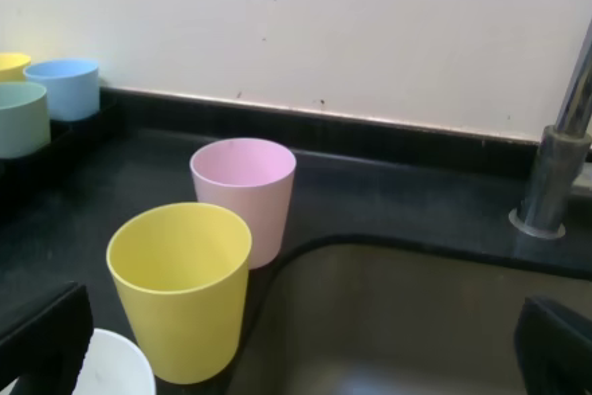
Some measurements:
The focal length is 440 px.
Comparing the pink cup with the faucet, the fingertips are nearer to the pink cup.
